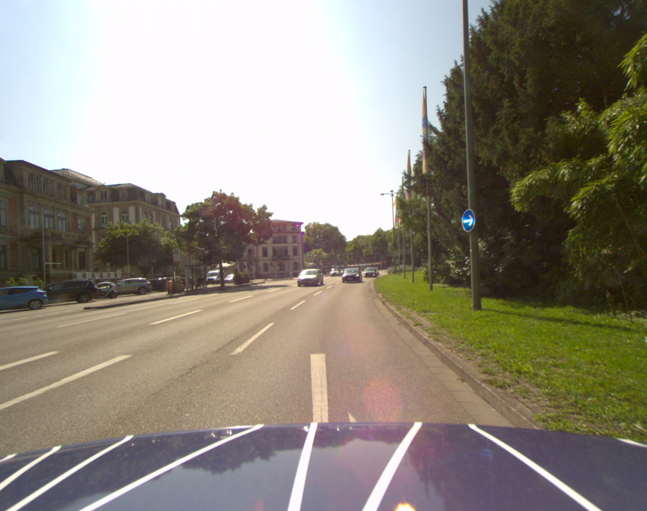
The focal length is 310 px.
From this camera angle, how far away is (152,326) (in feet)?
30.8

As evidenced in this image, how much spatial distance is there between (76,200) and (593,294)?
48.6 meters

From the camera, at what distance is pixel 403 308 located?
34.2ft

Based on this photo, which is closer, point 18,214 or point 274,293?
point 274,293

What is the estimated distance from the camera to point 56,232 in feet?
102

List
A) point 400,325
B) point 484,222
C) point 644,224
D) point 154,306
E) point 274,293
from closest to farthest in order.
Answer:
point 644,224
point 400,325
point 484,222
point 154,306
point 274,293

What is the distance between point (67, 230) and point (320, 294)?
113 feet

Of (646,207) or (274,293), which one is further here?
(274,293)

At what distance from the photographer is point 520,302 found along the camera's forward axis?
10.0 meters

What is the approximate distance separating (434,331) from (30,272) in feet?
116

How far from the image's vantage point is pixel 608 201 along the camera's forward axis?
5.43 metres

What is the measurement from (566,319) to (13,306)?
25.3m

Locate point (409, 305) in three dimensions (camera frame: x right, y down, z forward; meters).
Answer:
(3.03, 1.79, 10.93)

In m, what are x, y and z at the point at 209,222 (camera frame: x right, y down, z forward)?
(-11.24, -3.21, 30.07)

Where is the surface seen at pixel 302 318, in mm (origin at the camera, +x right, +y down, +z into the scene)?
(-736, 2121, 10154)

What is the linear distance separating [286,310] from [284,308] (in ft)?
2.79

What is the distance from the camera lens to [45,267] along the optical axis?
31.7m

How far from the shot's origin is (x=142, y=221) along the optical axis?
5544 centimetres

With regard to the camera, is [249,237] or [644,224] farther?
[249,237]

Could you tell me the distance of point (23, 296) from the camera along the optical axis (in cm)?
1736

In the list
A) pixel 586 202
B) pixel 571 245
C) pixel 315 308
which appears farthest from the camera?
pixel 315 308

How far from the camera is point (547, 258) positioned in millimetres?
9901

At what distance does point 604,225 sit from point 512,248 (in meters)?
3.86
